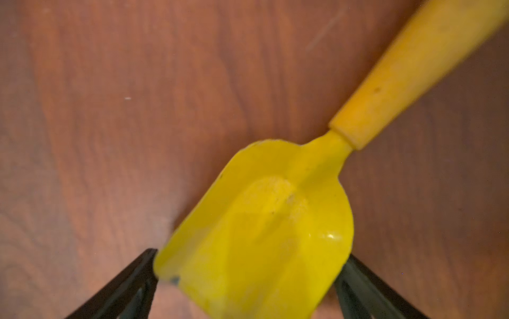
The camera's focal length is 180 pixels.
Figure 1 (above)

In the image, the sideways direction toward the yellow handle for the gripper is right.
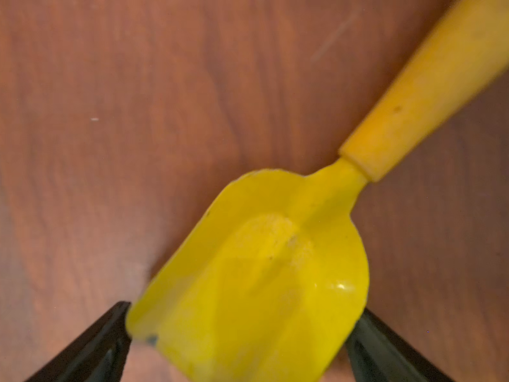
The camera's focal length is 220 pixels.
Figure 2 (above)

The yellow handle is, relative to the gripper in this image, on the right.
